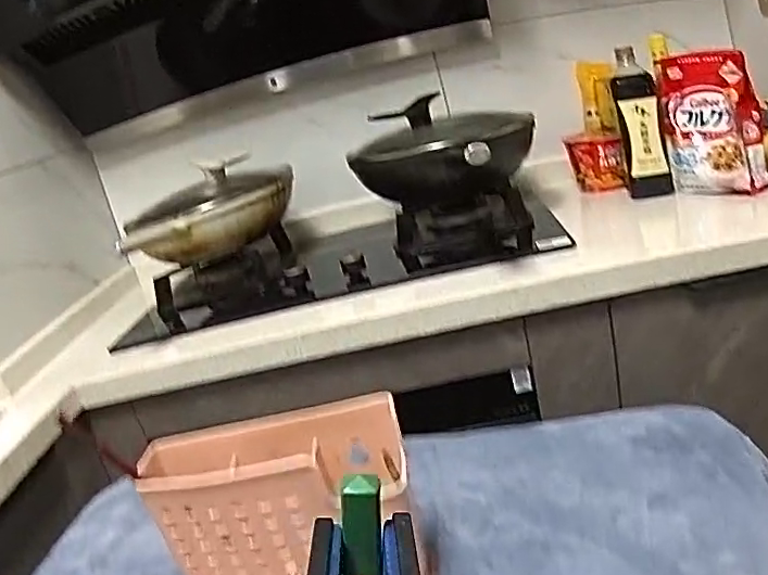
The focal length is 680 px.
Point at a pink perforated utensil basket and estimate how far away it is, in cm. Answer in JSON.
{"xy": [237, 499], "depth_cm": 43.9}
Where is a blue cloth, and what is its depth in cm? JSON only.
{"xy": [629, 548], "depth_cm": 46.6}
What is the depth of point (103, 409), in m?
0.999
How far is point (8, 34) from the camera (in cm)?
98.1
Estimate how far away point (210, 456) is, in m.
0.496
